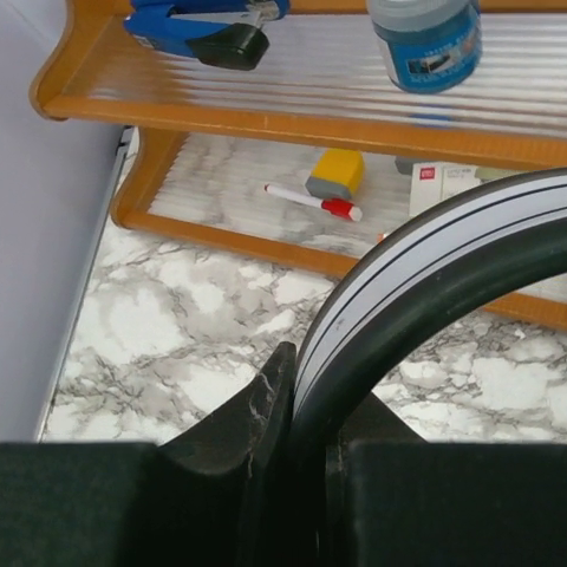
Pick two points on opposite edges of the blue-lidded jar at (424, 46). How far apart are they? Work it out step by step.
Physical size ~ 6.3 cm
Edges: (380, 46), (481, 46)
Size in pixels = 481 - 380 = 101 px
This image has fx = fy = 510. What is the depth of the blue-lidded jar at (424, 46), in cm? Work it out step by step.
Depth = focal length * physical size / size in pixels = 510 * 6.3 / 101 = 31.8 cm
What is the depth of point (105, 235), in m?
0.60
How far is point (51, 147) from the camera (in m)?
0.61
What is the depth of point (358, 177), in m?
0.49
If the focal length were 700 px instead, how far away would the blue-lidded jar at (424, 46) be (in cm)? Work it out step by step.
Depth = focal length * physical size / size in pixels = 700 * 6.3 / 101 = 43.7 cm
